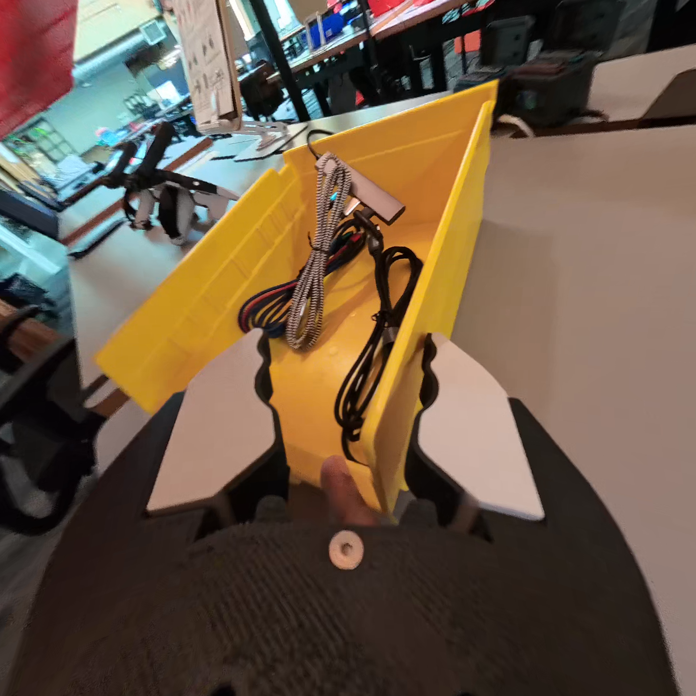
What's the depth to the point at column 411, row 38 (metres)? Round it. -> 1.49 metres
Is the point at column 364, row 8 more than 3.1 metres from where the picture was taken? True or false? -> false
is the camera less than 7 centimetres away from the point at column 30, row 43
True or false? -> false
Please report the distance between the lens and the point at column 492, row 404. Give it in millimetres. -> 88 millimetres
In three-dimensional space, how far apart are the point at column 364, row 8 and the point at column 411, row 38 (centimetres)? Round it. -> 27 centimetres
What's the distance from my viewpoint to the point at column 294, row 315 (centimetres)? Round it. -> 25 centimetres
